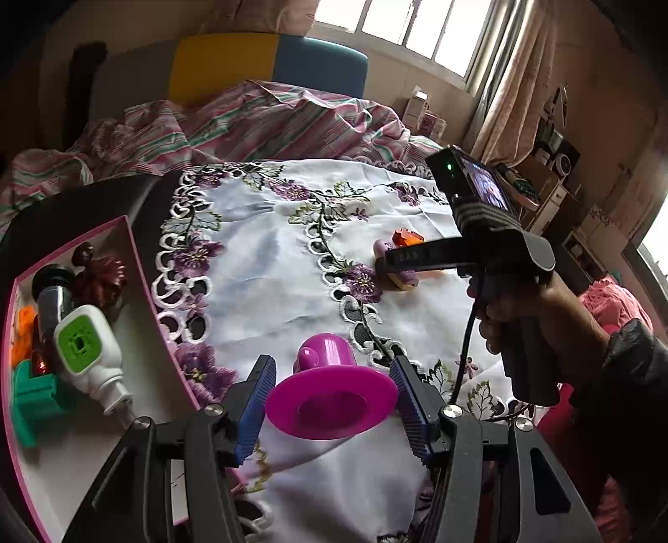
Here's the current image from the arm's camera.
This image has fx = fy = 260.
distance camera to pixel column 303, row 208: 0.36 meters
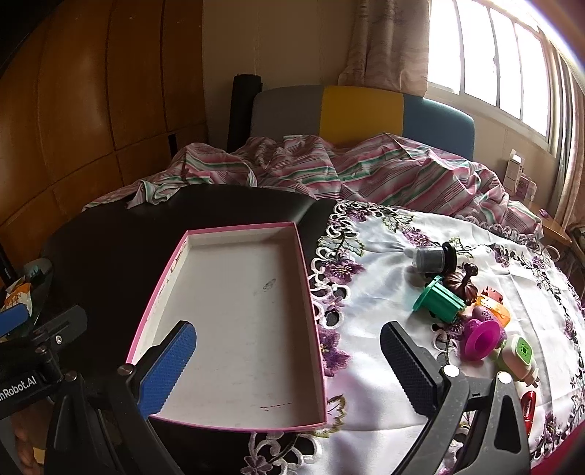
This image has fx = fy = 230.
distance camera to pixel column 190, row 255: 0.36 meters
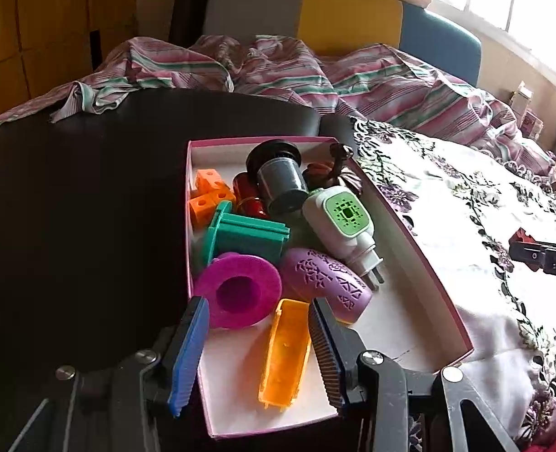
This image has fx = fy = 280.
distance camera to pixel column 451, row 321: 0.18 meters
